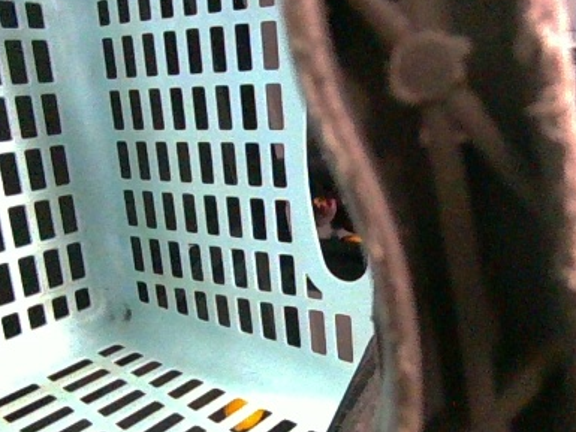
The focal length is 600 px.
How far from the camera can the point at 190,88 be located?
295mm

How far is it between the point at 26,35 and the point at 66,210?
91mm

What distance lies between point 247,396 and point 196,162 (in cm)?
11.9

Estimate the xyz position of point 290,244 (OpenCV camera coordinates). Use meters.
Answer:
(0.002, 0.014, 0.285)

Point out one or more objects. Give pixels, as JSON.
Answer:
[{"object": "brown handle", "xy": [448, 236]}]

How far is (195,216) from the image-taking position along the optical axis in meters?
0.314

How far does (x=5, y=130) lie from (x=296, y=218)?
5.95 inches

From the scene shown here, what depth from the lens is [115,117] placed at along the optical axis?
0.327 metres

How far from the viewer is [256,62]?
272 millimetres

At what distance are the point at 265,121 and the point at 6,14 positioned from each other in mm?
136

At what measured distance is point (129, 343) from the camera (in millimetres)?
351

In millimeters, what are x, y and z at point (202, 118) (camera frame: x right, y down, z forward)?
(-41, -47, 296)

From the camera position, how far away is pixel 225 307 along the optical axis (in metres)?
0.319

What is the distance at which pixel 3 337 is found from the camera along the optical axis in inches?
12.52

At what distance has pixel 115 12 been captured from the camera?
0.308 meters
